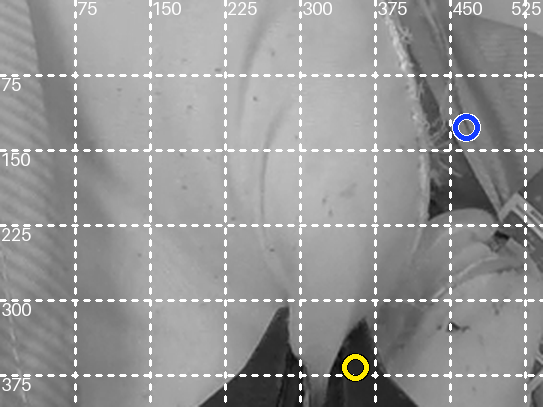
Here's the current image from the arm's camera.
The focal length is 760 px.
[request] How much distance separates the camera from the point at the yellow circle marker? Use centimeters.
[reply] 10.8cm or so.
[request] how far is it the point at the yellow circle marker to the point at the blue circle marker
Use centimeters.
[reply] That's roughly 26.9cm.
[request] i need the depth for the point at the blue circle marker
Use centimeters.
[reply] Roughly 35.7cm.
